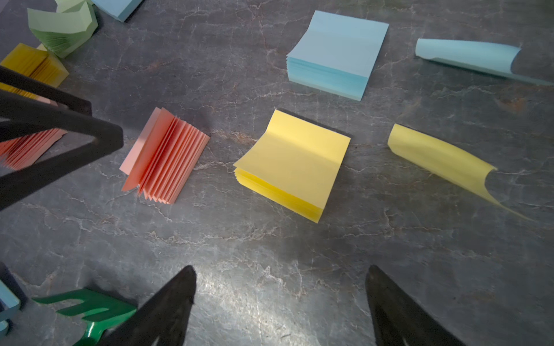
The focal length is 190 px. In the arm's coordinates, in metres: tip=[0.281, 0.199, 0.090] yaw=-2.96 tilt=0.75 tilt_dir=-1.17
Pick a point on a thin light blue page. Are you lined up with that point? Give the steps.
Thin light blue page: pixel (483, 56)
Where the gripper would land if lowered straight down: (297, 255)
Error right in the picture ≈ 0.167 m
Error up in the picture ≈ 0.157 m
Picture right, in the arm's axes = (cos(yaw), sin(yaw)) = (cos(-2.96), sin(-2.96)) = (-0.984, -0.181)
Picture up, in the arm's axes = (-sin(yaw), cos(yaw)) = (0.181, -0.984)
Move = error right × picture right + error up × picture up = 0.167 × (-0.984, -0.181) + 0.157 × (0.181, -0.984) = (-0.136, -0.185) m
New position = tip + move = (0.281, 0.199) + (-0.136, -0.185) = (0.145, 0.014) m
Length of the move = √((-0.136)² + (-0.185)²) = 0.230 m
Lined up (within 0.02 m)? 0.230 ≥ 0.02, so no
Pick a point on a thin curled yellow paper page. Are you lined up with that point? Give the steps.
Thin curled yellow paper page: pixel (435, 155)
Where the gripper would land if lowered straight down: (297, 255)
Error right in the picture ≈ 0.117 m
Error up in the picture ≈ 0.076 m
Picture right, in the arm's axes = (cos(yaw), sin(yaw)) = (cos(-2.96), sin(-2.96)) = (-0.984, -0.181)
Picture up, in the arm's axes = (-sin(yaw), cos(yaw)) = (0.181, -0.984)
Move = error right × picture right + error up × picture up = 0.117 × (-0.984, -0.181) + 0.076 × (0.181, -0.984) = (-0.101, -0.096) m
New position = tip + move = (0.281, 0.199) + (-0.101, -0.096) = (0.180, 0.103) m
Length of the move = √((-0.101)² + (-0.096)²) = 0.139 m
Lined up (within 0.02 m)? 0.139 ≥ 0.02, so no
